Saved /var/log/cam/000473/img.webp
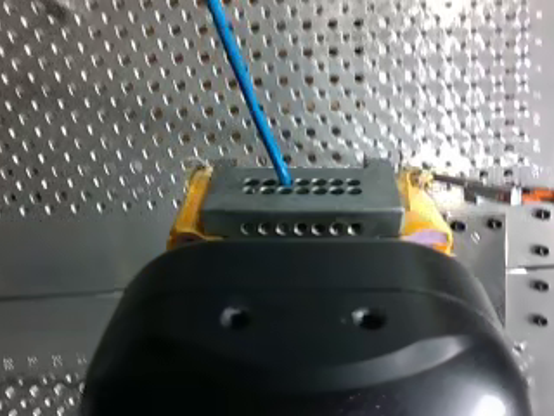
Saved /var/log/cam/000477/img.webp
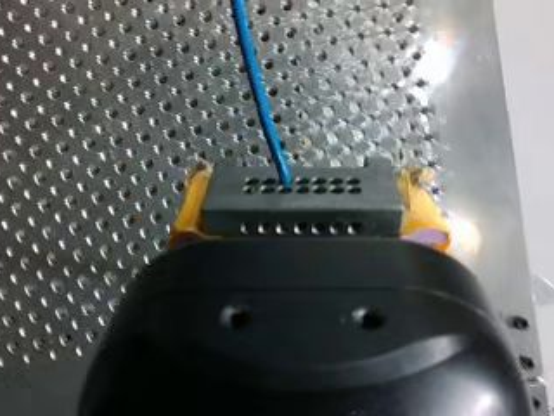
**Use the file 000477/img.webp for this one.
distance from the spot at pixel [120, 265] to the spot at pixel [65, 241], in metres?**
around 0.045 metres

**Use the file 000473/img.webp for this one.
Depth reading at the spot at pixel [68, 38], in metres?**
around 0.397 metres

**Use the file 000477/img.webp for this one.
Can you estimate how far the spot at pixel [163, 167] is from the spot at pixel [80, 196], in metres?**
around 0.066 metres

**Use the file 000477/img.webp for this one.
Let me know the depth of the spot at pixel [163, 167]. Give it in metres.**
around 0.389 metres

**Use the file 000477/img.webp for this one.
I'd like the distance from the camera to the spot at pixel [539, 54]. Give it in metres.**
around 0.394 metres

